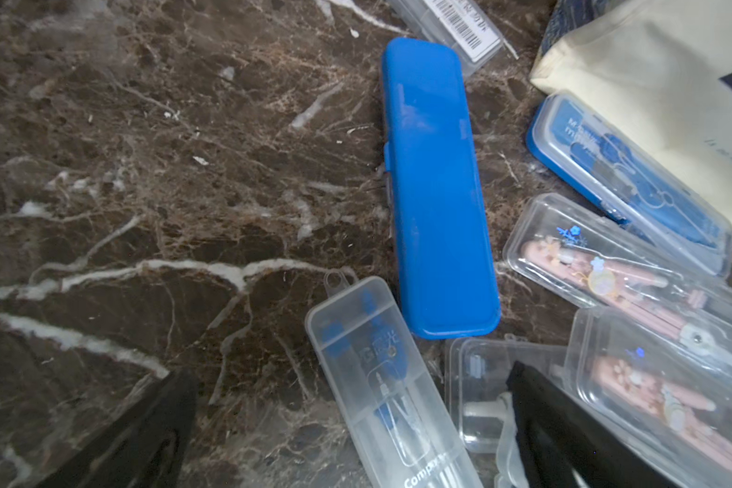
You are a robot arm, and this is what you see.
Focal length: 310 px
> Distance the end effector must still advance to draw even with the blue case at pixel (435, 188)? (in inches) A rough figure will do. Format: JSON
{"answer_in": 4}
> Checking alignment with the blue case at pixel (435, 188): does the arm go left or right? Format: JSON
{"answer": "right"}
